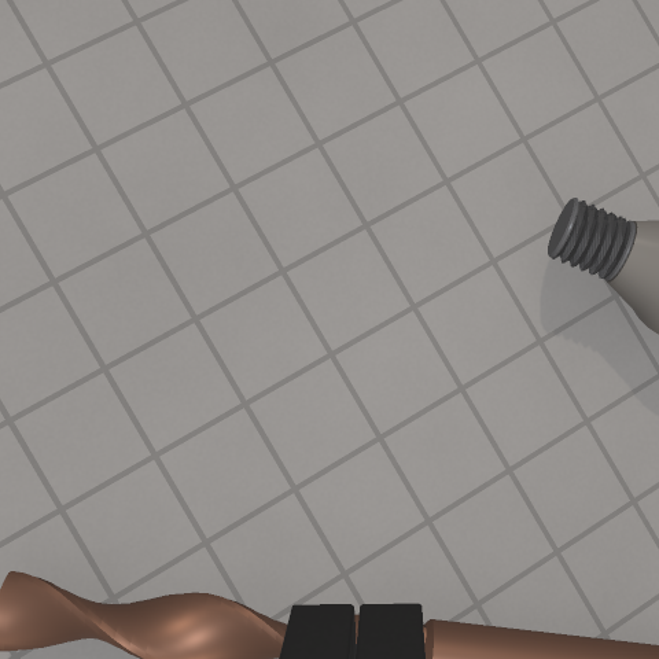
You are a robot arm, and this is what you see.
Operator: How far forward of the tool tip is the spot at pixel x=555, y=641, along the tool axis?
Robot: 0.7 cm
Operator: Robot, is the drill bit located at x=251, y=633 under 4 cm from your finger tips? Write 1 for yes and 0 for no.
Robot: 1
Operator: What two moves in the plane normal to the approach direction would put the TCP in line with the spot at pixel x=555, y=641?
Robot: 3.3 cm right, 1.2 cm down
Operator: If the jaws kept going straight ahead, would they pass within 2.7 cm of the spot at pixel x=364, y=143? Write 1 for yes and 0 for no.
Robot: 0
